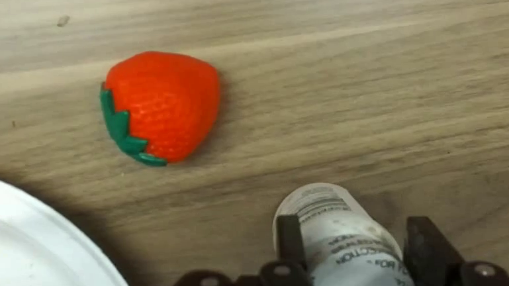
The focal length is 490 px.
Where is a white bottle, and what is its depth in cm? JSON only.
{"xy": [354, 255], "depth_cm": 15.5}
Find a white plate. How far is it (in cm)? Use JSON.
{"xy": [13, 281], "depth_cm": 23.6}
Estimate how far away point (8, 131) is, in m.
0.222
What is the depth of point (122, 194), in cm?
23.1
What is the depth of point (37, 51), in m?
0.214
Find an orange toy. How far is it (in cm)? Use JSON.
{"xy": [160, 91], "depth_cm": 18.3}
